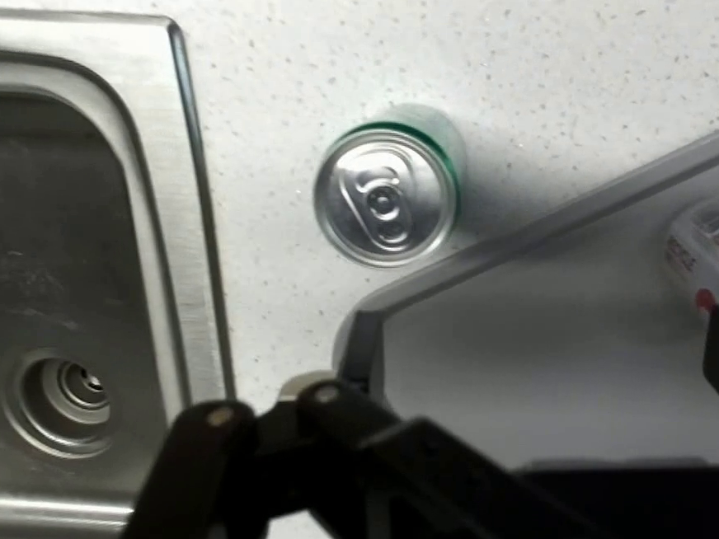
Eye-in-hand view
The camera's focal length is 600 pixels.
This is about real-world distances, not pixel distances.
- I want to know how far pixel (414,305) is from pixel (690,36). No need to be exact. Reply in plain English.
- Straight line: 20 centimetres.
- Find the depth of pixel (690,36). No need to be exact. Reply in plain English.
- Estimated at 27 centimetres.
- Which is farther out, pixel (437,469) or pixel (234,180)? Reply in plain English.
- Pixel (234,180) is the farther one.
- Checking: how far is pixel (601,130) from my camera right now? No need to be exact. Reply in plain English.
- Depth: 30 centimetres.
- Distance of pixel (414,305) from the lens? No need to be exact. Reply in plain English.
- Approximately 35 centimetres.
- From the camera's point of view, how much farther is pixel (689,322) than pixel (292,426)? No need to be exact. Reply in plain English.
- 20 centimetres more distance.
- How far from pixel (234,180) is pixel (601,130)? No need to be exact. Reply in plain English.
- I'd say 20 centimetres.
